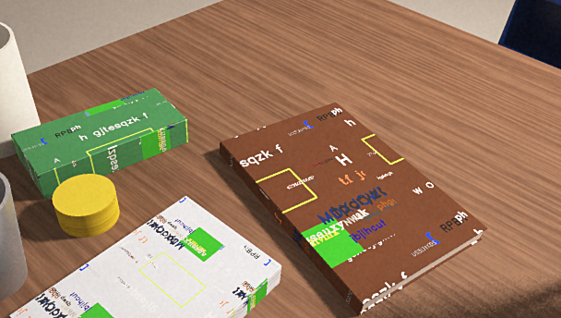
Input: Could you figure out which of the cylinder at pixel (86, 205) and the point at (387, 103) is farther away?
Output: The point at (387, 103).
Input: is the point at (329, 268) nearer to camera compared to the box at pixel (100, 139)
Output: Yes.
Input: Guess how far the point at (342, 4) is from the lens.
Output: Approx. 0.883 m.
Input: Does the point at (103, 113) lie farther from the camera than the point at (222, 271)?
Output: Yes.
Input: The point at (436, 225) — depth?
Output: Approx. 0.482 m.
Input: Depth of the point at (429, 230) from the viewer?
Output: Approx. 0.476 m.
